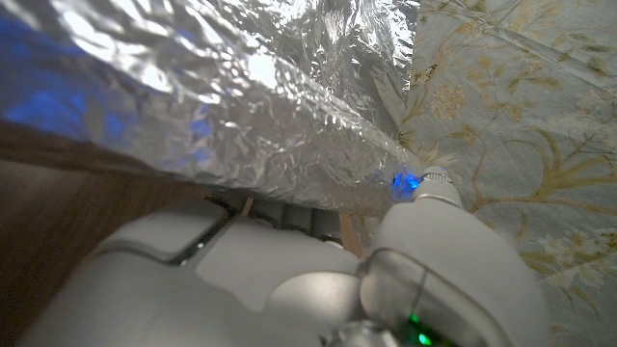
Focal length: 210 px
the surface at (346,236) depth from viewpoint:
50.4 cm
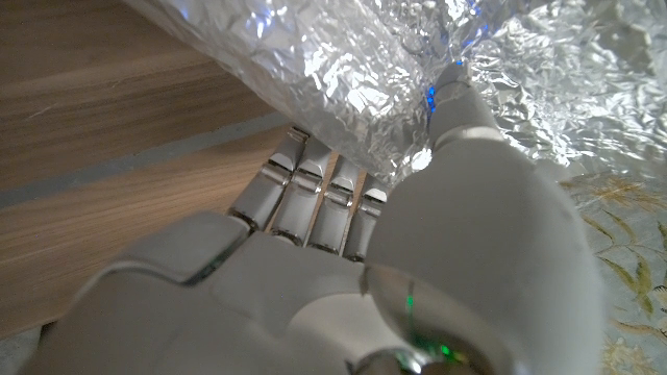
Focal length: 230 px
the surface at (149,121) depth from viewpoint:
23.7 cm
